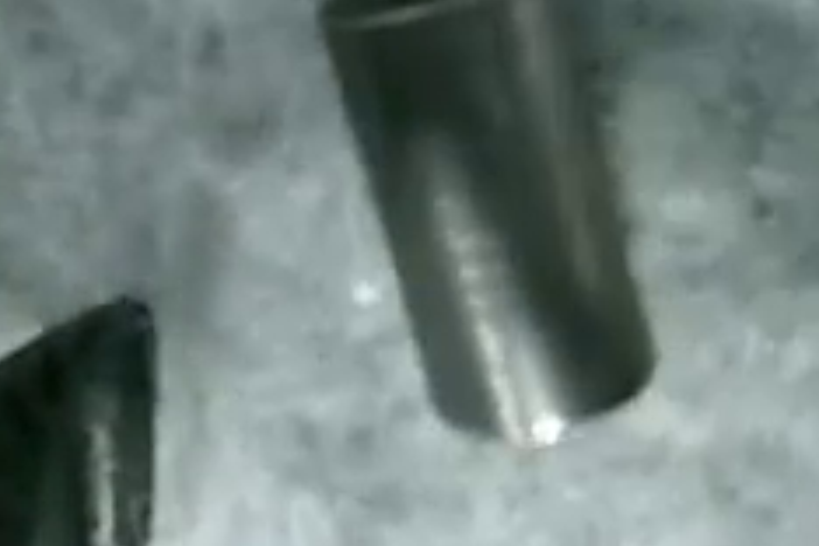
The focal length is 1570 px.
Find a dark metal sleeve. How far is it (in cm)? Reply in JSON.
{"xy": [484, 190], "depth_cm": 11.2}
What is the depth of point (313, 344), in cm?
12.5
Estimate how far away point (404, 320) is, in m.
0.125
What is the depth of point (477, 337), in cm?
11.5
